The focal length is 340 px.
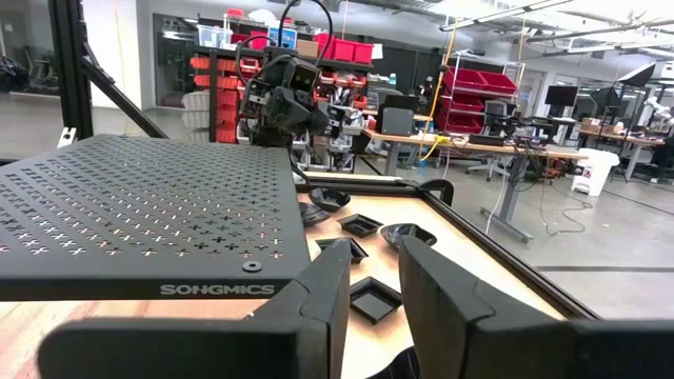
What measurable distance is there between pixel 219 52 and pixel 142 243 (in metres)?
2.690

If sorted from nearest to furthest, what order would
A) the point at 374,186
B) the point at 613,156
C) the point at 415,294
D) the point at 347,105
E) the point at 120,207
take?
the point at 415,294 → the point at 120,207 → the point at 374,186 → the point at 347,105 → the point at 613,156

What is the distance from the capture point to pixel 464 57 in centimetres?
508.0

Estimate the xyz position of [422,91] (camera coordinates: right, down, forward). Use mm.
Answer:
(1212, -1453, 4927)

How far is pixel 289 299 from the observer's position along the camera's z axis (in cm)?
6.5

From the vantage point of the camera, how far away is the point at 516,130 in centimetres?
300.4

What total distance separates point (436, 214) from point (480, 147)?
2076 millimetres

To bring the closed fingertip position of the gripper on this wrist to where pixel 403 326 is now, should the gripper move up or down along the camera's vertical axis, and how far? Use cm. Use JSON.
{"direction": "down", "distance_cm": 12.8}

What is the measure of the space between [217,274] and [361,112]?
7.950 ft

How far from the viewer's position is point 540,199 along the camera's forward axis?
13.399 feet

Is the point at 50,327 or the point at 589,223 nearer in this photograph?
the point at 50,327

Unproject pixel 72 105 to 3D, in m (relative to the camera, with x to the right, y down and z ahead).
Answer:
(-0.494, -0.159, 0.624)

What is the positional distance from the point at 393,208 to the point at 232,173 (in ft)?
1.473

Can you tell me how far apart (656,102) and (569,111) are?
1.693 metres

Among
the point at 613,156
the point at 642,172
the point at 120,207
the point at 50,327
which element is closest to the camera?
the point at 120,207

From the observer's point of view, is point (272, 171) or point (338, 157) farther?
point (338, 157)

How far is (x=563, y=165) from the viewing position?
4614 millimetres

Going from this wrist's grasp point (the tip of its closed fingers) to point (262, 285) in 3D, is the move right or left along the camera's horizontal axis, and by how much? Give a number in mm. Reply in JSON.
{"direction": "left", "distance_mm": 47}

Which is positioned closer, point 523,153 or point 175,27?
point 523,153

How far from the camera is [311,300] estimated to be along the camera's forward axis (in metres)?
0.065

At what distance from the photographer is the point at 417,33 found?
5.116 m

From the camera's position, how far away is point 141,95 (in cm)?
482.8

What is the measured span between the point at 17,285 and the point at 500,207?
3530 mm

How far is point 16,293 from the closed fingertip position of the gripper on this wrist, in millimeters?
152

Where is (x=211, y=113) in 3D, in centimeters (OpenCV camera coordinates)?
(-98.8, -60.6, 262.9)

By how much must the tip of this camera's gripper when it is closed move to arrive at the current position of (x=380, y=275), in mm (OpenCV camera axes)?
(46, 96, 356)

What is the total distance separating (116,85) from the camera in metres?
0.636
